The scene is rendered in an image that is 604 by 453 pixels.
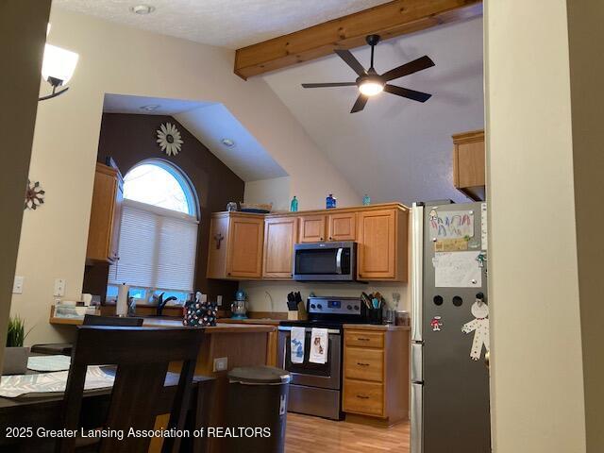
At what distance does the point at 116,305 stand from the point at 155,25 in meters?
2.65

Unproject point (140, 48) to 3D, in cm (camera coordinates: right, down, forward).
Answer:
(-152, -167, 469)

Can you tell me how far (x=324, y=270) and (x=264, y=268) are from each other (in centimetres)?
92

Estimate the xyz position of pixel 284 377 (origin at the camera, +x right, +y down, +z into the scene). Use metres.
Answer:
(-0.10, 0.86, 2.84)

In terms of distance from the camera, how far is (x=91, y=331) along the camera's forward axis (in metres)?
1.27

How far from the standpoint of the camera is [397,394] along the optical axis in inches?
185

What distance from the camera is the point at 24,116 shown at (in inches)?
23.8

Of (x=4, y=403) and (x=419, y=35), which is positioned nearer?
(x=4, y=403)

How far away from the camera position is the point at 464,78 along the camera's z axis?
16.9 ft

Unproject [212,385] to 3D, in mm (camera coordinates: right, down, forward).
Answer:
(-349, 622, 1957)

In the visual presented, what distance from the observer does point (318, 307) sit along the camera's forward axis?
5.46m

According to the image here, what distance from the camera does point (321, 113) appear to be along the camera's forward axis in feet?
20.8

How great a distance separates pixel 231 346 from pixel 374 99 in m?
3.75

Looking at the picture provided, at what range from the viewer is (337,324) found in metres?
4.84

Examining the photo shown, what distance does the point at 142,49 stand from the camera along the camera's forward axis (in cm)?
471

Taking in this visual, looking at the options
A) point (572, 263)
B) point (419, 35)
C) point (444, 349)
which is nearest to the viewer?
point (572, 263)

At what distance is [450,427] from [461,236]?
3.75ft

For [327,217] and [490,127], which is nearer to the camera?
[490,127]

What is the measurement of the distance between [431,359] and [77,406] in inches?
91.3

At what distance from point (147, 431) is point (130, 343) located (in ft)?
0.82

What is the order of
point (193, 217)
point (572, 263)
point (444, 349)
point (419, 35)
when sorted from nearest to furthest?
point (572, 263) < point (444, 349) < point (419, 35) < point (193, 217)

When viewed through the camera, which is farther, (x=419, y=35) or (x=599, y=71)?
(x=419, y=35)

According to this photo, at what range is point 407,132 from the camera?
606 cm
